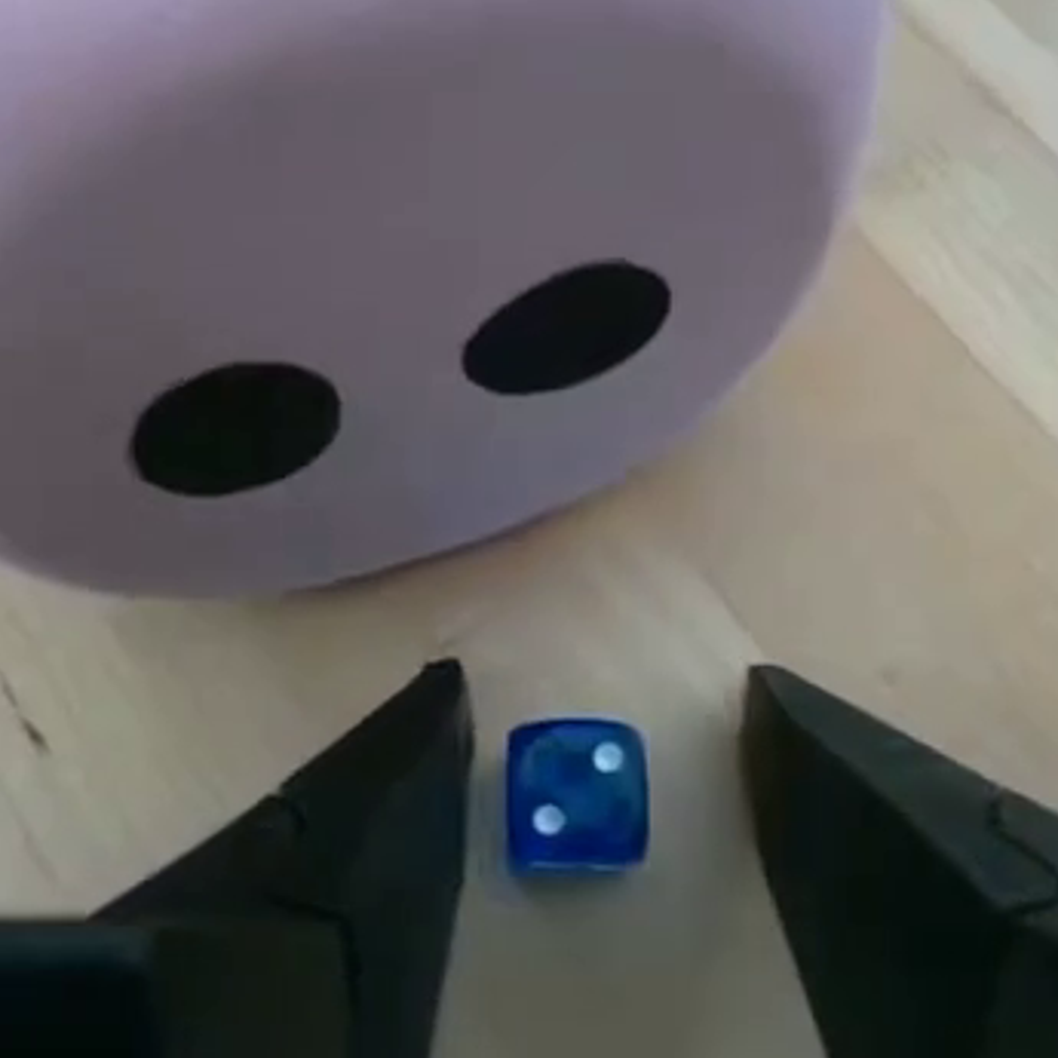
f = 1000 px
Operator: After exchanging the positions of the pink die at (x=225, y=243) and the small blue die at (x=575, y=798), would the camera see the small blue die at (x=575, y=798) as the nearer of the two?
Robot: yes
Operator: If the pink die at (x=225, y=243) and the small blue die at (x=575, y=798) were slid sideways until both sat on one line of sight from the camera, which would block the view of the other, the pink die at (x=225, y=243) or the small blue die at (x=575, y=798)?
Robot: the pink die
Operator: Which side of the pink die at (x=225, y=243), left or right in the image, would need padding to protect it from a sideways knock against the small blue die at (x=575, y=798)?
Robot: right
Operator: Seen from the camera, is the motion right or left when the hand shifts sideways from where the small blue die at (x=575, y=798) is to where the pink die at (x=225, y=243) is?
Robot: left
